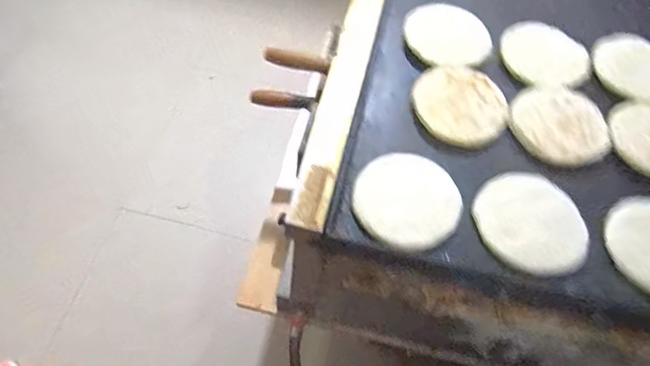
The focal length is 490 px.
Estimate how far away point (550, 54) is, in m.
0.70
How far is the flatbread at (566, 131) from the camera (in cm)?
65.4
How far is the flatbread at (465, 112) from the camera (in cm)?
65.9
